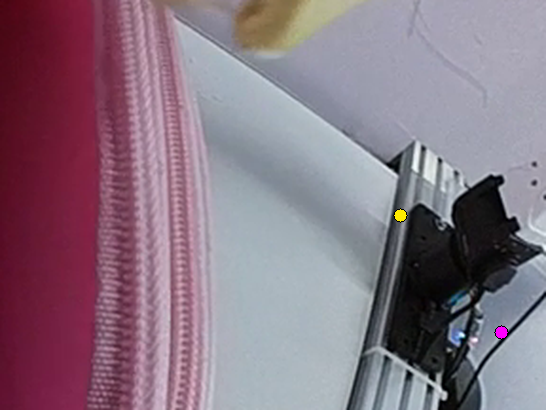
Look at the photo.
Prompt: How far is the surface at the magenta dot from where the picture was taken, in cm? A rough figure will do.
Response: approx. 73 centimeters

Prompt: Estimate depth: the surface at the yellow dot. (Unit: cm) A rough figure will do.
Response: approx. 73 centimeters

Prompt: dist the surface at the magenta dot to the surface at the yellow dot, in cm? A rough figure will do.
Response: approx. 19 centimeters

